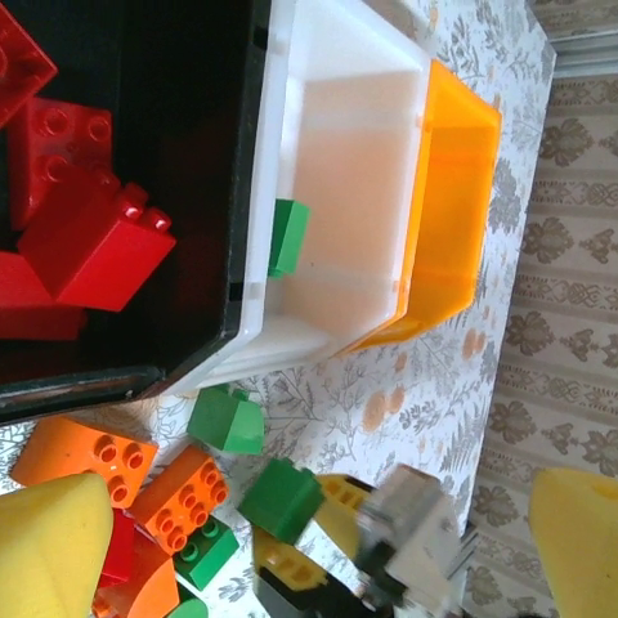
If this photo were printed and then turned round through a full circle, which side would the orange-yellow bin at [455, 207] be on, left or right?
Right.

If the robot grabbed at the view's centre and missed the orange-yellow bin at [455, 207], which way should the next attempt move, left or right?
Right.

